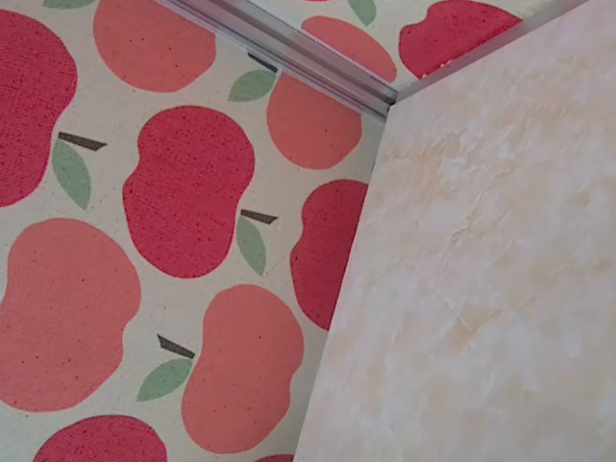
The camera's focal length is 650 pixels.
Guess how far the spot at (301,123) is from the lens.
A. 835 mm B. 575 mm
A.

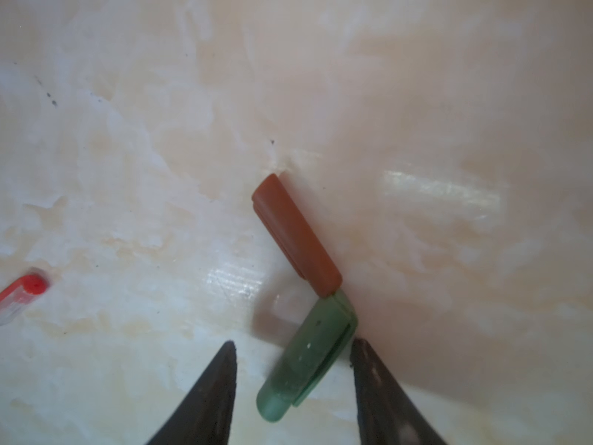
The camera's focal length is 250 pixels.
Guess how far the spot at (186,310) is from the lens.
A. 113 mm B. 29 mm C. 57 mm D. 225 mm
A.

